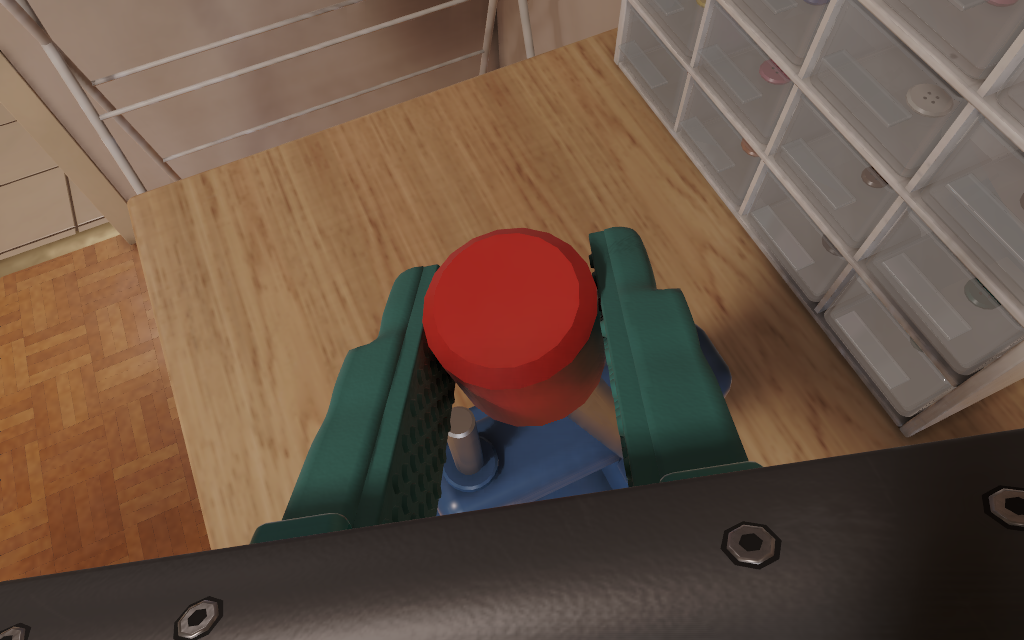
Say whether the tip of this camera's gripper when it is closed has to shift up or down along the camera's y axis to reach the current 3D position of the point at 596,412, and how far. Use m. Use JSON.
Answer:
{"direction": "down", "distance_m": 0.031}

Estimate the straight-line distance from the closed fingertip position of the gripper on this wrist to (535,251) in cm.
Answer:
3.0

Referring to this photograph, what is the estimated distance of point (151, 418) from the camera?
130.9 centimetres

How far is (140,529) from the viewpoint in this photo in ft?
3.973

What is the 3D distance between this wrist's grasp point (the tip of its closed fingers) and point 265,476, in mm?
362

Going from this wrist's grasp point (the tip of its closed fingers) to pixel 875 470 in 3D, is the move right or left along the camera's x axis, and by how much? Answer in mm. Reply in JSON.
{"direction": "right", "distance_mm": 30}

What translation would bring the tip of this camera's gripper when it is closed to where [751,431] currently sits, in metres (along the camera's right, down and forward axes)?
(0.159, 0.082, 0.308)

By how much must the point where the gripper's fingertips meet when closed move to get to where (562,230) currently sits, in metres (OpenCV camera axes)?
(0.038, -0.063, 0.390)

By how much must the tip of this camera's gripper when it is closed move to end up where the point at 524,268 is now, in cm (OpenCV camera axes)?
(0.0, -0.2, -3.1)

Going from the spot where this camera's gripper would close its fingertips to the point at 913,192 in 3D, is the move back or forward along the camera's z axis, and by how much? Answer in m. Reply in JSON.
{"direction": "forward", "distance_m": 0.222}

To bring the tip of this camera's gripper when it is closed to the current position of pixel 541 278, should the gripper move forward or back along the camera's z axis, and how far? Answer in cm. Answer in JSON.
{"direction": "back", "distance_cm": 3.2}

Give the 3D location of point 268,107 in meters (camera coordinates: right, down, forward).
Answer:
(-0.488, -0.426, 1.374)

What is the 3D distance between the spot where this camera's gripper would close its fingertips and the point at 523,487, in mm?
158

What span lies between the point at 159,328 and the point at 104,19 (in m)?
0.867

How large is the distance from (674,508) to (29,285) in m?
1.746

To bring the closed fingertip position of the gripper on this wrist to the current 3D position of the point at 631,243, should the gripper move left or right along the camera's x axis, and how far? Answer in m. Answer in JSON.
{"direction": "right", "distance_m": 0.021}

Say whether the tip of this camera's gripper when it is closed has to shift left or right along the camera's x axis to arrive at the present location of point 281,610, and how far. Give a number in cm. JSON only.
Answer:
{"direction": "left", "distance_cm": 2.3}

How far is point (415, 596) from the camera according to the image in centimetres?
6.0

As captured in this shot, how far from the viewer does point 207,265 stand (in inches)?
21.08

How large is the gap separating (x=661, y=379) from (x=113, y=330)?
1551mm
